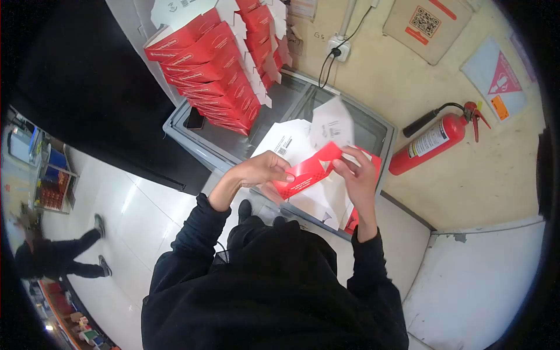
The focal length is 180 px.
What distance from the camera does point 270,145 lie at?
58.9 cm

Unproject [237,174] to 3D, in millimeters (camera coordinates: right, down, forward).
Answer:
(-72, 1, 337)

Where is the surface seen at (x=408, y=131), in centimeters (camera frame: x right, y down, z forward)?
(57.7, -18.3, 61.5)

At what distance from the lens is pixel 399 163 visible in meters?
0.76

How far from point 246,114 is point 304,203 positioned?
0.34m

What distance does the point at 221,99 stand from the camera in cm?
46.5

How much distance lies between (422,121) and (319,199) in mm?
549

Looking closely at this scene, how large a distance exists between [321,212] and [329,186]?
0.09 metres

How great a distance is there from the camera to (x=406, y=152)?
0.70 meters

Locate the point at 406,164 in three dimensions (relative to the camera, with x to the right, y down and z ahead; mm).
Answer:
(650, -45, 724)

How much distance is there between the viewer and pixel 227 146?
1.33 m

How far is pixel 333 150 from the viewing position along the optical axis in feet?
1.11

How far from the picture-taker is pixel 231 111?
51.3cm

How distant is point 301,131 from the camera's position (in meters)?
0.60

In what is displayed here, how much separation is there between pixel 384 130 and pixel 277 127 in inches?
19.29

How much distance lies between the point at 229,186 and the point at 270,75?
49.0 cm

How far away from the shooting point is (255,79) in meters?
0.49

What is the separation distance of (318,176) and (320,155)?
0.04 metres
